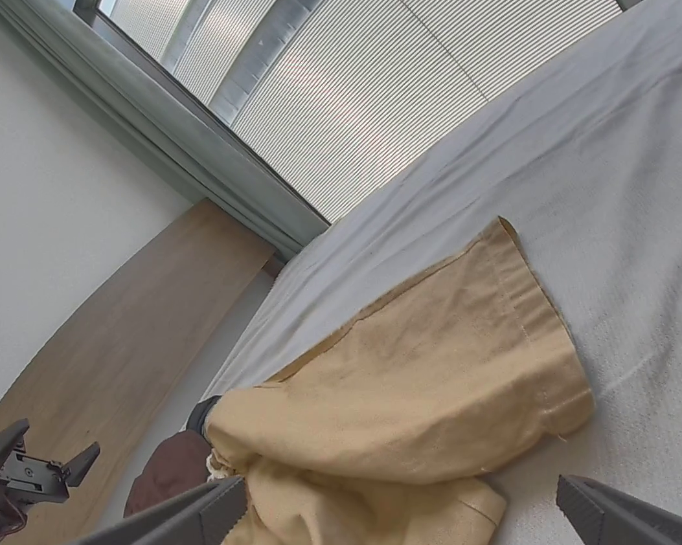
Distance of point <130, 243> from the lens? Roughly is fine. 1225mm
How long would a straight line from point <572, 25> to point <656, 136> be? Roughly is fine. 982mm
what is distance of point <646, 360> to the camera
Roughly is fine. 110mm
